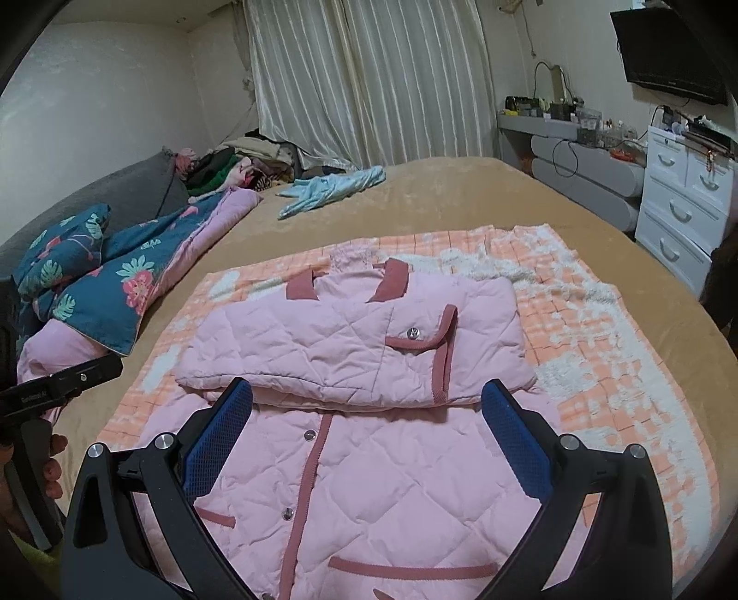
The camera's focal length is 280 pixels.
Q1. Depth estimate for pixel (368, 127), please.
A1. 227.9 centimetres.

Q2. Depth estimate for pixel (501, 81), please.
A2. 189.8 centimetres.

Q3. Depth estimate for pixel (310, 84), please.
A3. 199.6 centimetres.

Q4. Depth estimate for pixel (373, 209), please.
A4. 92.6 centimetres.

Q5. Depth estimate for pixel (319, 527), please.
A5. 19.9 centimetres.

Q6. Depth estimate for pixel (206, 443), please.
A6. 7.0 centimetres.

